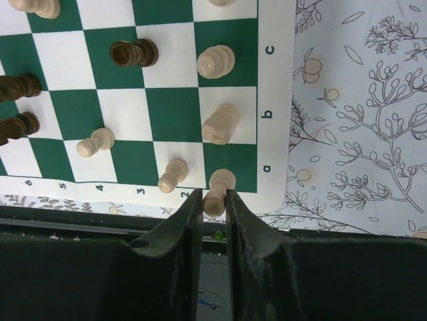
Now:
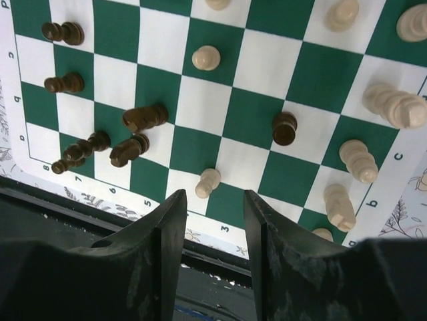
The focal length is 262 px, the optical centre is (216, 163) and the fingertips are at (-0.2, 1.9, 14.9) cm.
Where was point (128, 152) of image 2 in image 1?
[1, 128]
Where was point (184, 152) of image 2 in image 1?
[69, 118]
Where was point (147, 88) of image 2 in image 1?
[11, 60]
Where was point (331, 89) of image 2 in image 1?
out of view
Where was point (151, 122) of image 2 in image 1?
[13, 91]
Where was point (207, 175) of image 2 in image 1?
[95, 134]
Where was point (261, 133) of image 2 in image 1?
[130, 71]
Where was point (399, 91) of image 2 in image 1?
out of view
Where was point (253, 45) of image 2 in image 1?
out of view
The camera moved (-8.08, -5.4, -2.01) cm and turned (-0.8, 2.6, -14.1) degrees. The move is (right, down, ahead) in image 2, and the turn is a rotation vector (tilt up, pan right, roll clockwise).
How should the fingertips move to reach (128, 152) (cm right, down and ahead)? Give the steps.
In image 1: (1, 128)
Lens distortion: small
With the camera's turn undone = (1, 128) rotated by (0.8, -2.6, 14.1) degrees = (-4, 68)
Shift in x = -4 − 128 = -132 px
Pixels from centre = -4 − 216 = -220 px
Depth = (focal length × move right − pixels from centre × move ahead) / shift = (262 × (-8.08) − (-220) × (-2.01)) / (-132) = (-2116.96 − 442.2) / (-132) = -2559.16 / (-132) = 19.4 cm
Right of the camera = (x − centre x) × depth / focal length = (128 − 216) × 19.4 / 262 = -6.5 cm
Down from the camera = (y − centre y) × depth / focal length = (152 − 163) × 19.4 / 262 = -0.8 cm
From the fingertips = (right, down, depth) − fingertips = (-6.5, -0.8, 19.4) − (-0.2, 1.9, 14.9) = (-6.3, -2.7, 4.5) cm
If I closed now, would that point be between the fingertips? no
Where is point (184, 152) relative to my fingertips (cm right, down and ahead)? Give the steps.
In image 1: (69, 118)
Lens distortion: small
With the camera's turn undone = (69, 118) rotated by (0.8, -2.6, 14.1) degrees = (69, 76)
Shift in x = 69 − 184 = -115 px
Pixels from centre = 69 − 216 = -147 px
Depth = (focal length × move right − pixels from centre × move ahead) / shift = (262 × (-8.08) − (-147) × (-2.01)) / (-115) = (-2116.96 − 295.47) / (-115) = -2412.43 / (-115) = 21.0 cm
Right of the camera = (x − centre x) × depth / focal length = (184 − 216) × 21.0 / 262 = -2.6 cm
Down from the camera = (y − centre y) × depth / focal length = (152 − 163) × 21.0 / 262 = -0.9 cm
From the fingertips = (right, down, depth) − fingertips = (-2.6, -0.9, 21.0) − (-0.2, 1.9, 14.9) = (-2.4, -2.8, 6.1) cm
If I closed now, would that point be between the fingertips? no
